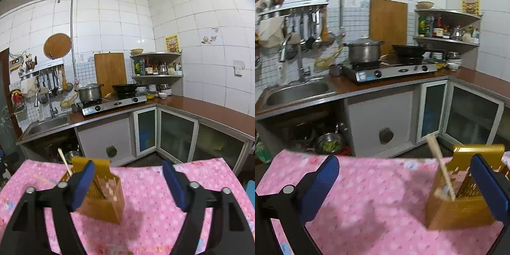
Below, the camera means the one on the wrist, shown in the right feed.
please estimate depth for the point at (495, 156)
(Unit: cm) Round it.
24
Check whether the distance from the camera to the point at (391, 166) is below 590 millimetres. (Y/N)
Y
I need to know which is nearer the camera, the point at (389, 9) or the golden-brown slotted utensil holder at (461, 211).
golden-brown slotted utensil holder at (461, 211)
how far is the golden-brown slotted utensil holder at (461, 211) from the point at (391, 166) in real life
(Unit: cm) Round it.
24
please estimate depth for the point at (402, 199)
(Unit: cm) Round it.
34
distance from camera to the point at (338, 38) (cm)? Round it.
118
